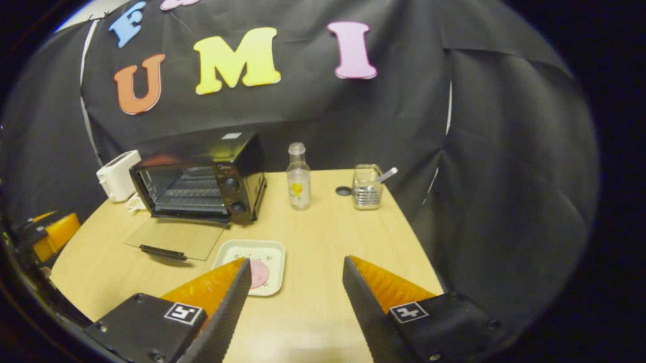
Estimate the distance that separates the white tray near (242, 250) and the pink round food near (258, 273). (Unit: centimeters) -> 8.3
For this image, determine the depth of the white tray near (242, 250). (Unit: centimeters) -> 40.3
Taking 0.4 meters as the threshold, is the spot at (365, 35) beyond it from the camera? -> yes
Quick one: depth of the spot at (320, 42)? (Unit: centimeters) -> 63.0
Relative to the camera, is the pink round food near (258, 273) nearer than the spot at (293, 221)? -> yes
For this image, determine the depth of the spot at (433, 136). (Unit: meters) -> 0.857
